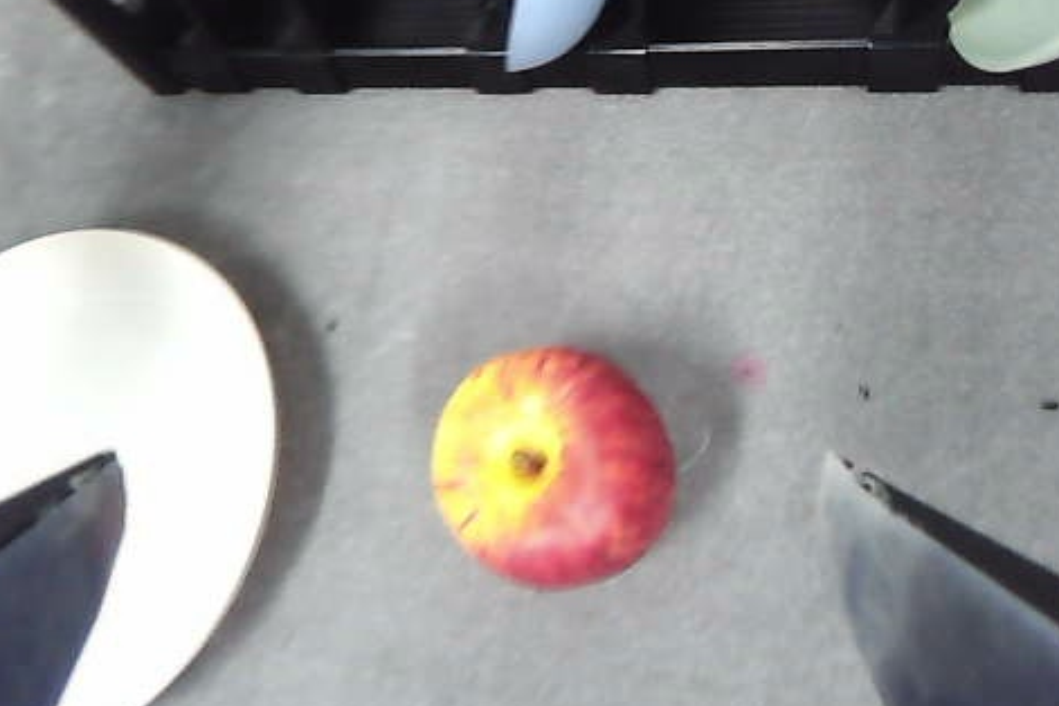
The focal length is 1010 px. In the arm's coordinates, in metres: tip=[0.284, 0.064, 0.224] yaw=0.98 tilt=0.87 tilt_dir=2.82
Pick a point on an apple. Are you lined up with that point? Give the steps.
Apple: at (551, 464)
Where the gripper would land if it went straight down: (690, 658)
Gap right in the picture ≈ -0.028 m
Gap up in the picture ≈ 0.046 m
Picture right, in the arm's axes = (cos(yaw), sin(yaw)) = (cos(0.98), sin(0.98)) = (0.557, 0.830)
Picture up, in the arm's axes = (-sin(yaw), cos(yaw)) = (-0.830, 0.557)
Move = gap right × picture right + gap up × picture up = -0.028 × (0.557, 0.830) + 0.046 × (-0.830, 0.557) = (-0.054, 0.002) m
New position = tip + move = (0.284, 0.064) + (-0.054, 0.002) = (0.230, 0.066) m
Distance to move = √((-0.054)² + 0.002²) = 0.054 m
Lined up (within 0.02 m)? 0.054 ≥ 0.02, so no
